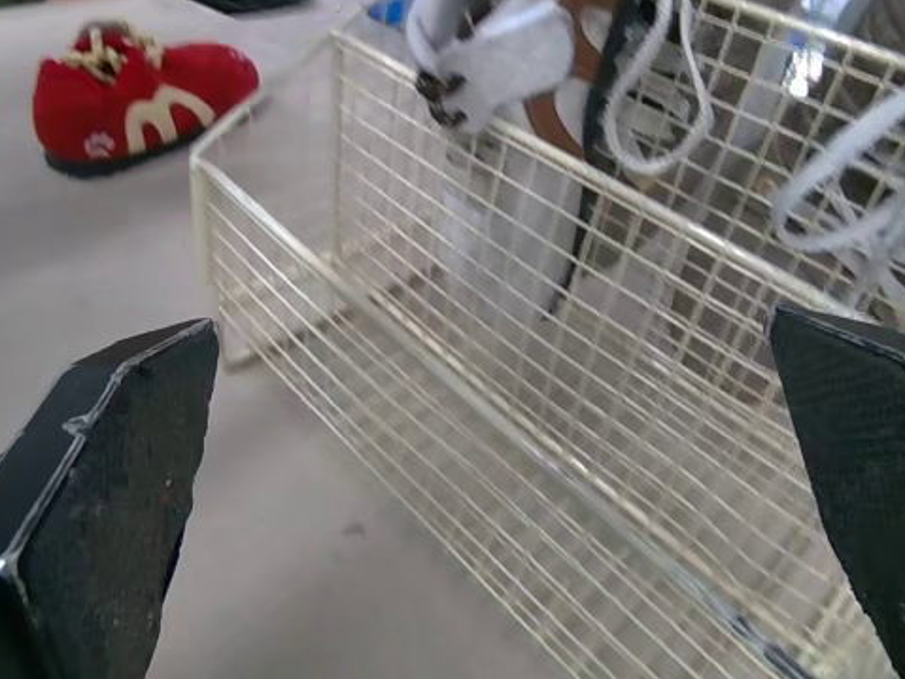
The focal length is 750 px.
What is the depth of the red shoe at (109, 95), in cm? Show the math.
True span ≈ 12.9 cm
Endpoints: (35, 126), (231, 47)
Span in pixels = √((231 - 35)² + (126 - 47)²) = 211 px
Distance = focal length · true span / span in pixels = 750 · 12.9 / 211 = 45.9 cm
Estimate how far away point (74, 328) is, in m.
0.332
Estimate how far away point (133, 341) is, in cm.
8.6
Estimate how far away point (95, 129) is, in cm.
41.7
